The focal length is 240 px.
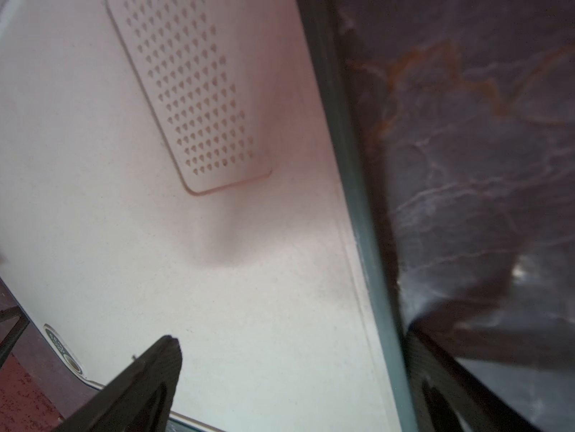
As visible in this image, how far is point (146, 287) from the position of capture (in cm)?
13.7

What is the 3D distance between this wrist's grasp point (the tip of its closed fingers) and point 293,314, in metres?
0.01

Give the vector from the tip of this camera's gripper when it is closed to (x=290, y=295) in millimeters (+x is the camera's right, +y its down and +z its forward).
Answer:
(1, -19, 7)

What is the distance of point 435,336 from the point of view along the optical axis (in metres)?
0.09

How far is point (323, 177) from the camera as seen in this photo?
0.08m

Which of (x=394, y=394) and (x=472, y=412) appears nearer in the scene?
(x=472, y=412)

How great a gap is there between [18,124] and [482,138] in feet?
0.66

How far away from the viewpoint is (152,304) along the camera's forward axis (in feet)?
0.47

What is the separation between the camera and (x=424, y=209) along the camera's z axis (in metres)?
0.07

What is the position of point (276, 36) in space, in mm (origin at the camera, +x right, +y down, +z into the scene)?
(-3, -47, 67)

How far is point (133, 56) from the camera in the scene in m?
0.08

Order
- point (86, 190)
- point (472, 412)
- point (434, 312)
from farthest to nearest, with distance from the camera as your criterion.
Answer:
point (86, 190) > point (434, 312) > point (472, 412)

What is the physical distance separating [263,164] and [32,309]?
352 mm

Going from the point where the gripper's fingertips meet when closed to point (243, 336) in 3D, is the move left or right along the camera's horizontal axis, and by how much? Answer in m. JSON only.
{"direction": "left", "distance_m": 0.023}

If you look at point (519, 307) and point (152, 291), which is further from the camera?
point (152, 291)

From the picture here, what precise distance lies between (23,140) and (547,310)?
0.23 meters

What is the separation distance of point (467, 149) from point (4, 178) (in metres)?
0.25

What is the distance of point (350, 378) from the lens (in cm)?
10.7

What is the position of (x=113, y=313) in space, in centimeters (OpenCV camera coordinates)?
(-12.2, 6.3, 17.0)

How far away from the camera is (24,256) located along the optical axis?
0.659ft

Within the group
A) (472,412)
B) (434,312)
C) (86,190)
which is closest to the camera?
(472,412)

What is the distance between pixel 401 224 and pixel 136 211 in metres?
0.11

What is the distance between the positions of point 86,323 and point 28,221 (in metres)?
0.09

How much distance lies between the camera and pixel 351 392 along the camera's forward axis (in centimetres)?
10.9

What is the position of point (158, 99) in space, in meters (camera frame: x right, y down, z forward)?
(-0.046, -0.039, 0.085)

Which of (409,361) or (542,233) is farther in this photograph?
(409,361)

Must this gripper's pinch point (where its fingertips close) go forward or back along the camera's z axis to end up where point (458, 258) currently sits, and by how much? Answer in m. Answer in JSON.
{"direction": "back", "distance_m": 0.021}
